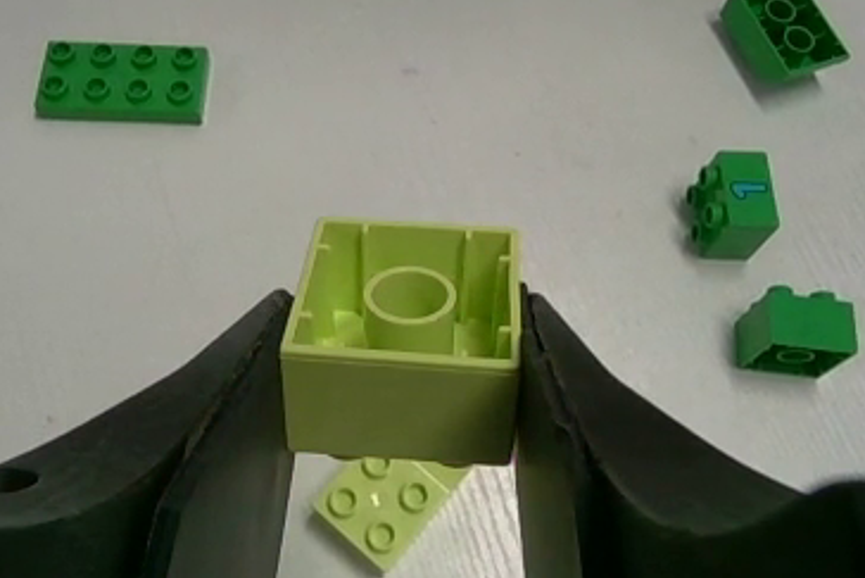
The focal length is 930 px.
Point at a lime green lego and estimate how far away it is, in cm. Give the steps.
Location: (402, 341)
Edges: (394, 458), (407, 225)
Size in pixels = √((407 - 394)² + (458 - 225)²) = 233 px
Real size ≈ 3.5 cm
Depth = focal length × real size / size in pixels = 930 × 3.5 / 233 = 14.0 cm
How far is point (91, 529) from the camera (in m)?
0.062
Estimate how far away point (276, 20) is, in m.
0.399
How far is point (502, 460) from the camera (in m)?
0.137
